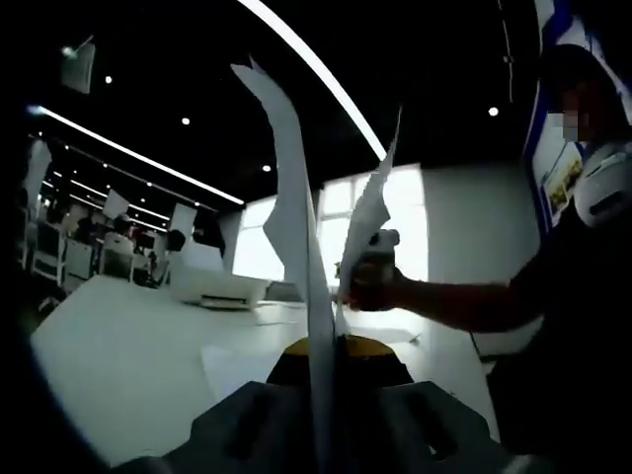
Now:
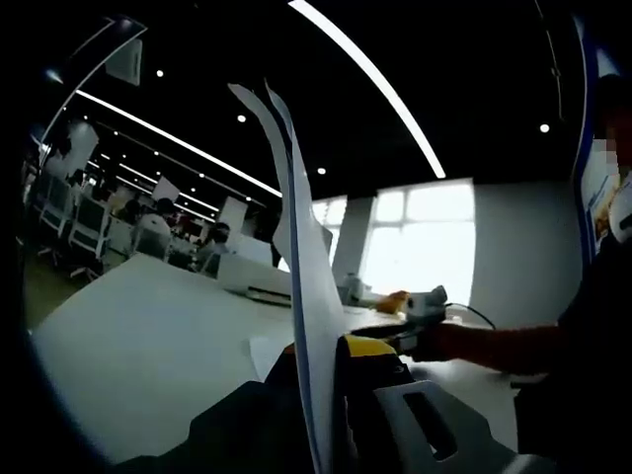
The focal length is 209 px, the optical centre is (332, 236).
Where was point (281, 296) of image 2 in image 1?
[237, 300]
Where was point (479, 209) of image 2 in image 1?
[429, 193]
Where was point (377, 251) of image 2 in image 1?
[329, 243]
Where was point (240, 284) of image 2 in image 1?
[194, 294]
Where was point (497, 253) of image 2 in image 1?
[450, 233]
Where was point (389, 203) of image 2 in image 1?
[336, 195]
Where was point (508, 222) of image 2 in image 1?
[459, 203]
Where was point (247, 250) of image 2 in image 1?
[198, 257]
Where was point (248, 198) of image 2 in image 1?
[197, 204]
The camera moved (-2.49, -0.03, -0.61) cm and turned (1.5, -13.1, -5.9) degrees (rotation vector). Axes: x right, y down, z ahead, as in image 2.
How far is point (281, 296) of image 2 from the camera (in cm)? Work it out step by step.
Match in image 1: (237, 300)
Lens distortion: too large to triangulate
Estimated depth ≈ 91.6 cm
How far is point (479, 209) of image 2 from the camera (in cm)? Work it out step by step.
Match in image 1: (429, 193)
Lens distortion: too large to triangulate
Estimated depth ≈ 226.2 cm
